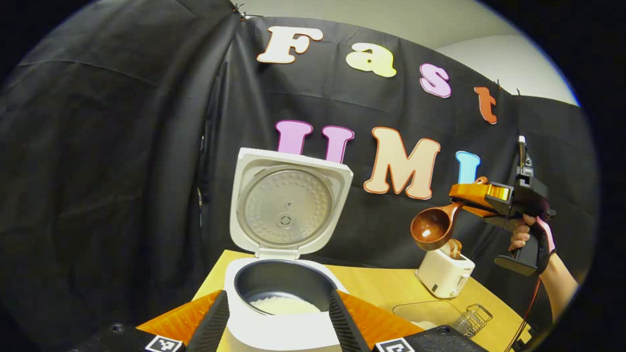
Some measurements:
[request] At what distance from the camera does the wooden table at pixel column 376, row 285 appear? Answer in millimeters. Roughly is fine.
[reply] 644
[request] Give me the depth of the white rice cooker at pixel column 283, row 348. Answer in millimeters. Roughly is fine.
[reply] 153
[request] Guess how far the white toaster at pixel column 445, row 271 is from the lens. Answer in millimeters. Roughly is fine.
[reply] 557
